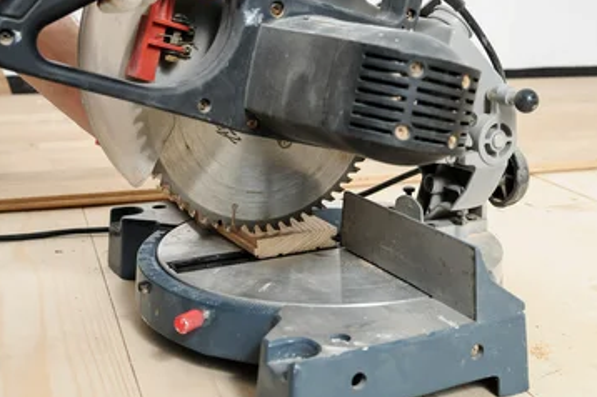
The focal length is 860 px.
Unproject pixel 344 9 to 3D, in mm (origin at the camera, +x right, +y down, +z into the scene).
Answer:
(50, -206, 923)

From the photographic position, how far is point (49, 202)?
1.60 m

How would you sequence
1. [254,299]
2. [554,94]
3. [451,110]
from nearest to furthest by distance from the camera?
[451,110], [254,299], [554,94]

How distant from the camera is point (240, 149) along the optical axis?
3.30 feet

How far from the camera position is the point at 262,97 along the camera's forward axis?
0.86 meters

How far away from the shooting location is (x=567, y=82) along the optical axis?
3359 millimetres

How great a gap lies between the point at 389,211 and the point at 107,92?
373mm

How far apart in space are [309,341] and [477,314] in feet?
0.60

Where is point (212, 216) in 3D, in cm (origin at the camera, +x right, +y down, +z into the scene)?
(-10, 2, 104)

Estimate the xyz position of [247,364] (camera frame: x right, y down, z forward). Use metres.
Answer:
(-0.06, 0.18, 0.97)

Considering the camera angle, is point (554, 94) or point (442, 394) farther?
point (554, 94)

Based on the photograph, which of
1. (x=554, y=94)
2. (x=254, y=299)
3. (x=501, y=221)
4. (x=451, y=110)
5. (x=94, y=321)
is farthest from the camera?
(x=554, y=94)

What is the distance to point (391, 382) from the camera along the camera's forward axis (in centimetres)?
84

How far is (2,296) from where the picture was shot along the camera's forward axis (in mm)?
1184

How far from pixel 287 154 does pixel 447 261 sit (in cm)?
23

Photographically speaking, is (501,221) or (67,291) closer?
(67,291)

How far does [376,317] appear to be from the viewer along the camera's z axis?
90 cm

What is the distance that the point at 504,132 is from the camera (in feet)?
3.49

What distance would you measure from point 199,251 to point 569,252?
2.08ft

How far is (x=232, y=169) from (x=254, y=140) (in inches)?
1.7

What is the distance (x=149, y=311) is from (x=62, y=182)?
2.71 ft

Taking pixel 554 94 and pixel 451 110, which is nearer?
pixel 451 110

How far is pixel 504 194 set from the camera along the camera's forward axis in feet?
3.88
